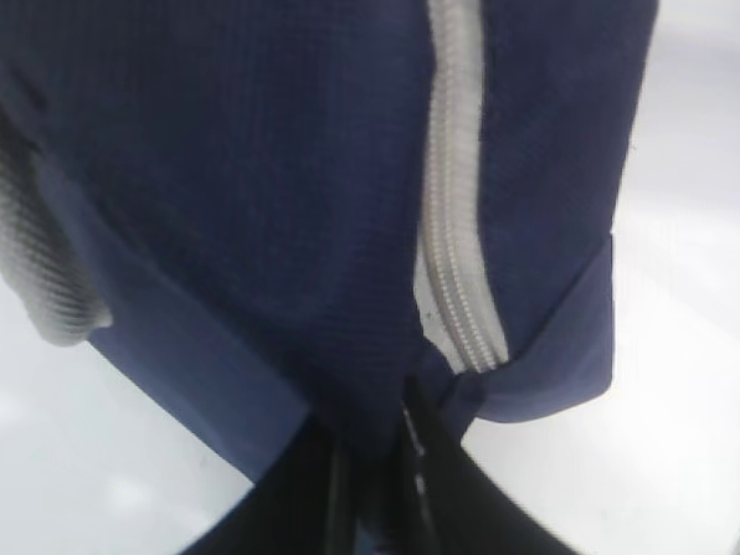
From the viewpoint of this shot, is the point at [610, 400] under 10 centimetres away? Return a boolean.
False
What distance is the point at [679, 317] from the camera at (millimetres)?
Roughly 284 millimetres
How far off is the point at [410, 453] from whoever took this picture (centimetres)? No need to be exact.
Roughly 9 centimetres
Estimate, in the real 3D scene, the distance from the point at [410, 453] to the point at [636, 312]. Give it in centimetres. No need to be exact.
Roughly 23 centimetres
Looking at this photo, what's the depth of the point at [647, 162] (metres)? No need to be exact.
Roughly 0.32 metres
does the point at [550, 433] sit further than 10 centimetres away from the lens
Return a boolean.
True
